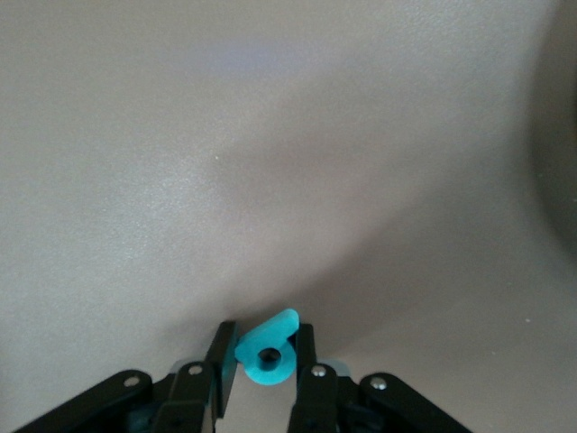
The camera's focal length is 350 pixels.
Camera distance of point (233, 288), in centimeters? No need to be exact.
Looks like 15 centimeters.
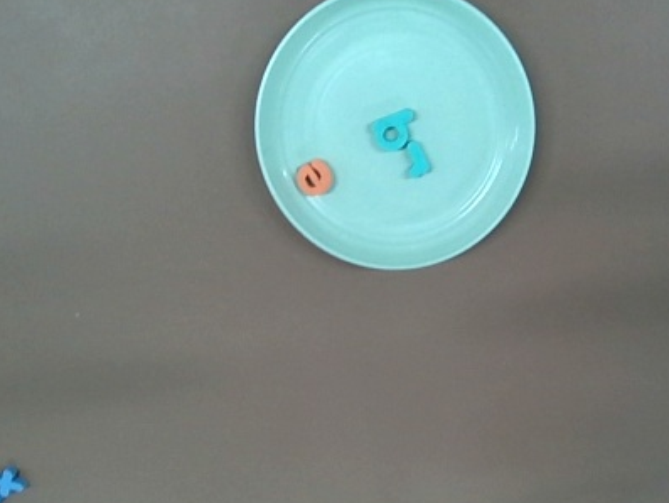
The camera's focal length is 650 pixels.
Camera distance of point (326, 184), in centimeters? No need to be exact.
Looks like 50 centimeters.
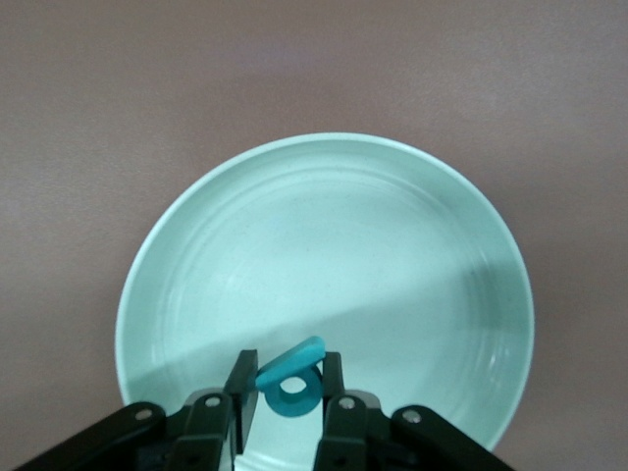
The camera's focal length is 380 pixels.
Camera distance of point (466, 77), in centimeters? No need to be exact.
Looks like 19 centimeters.
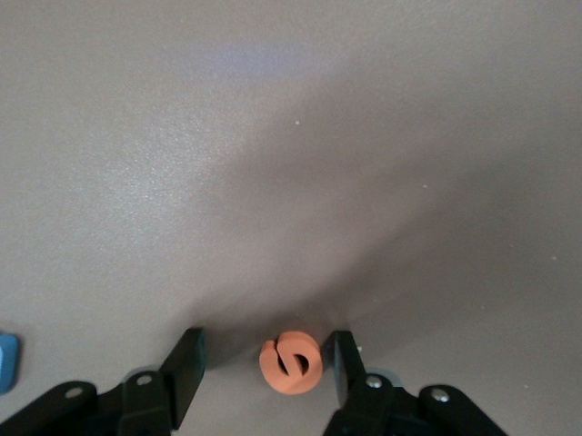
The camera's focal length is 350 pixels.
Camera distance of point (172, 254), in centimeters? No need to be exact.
Looks like 15 centimeters.
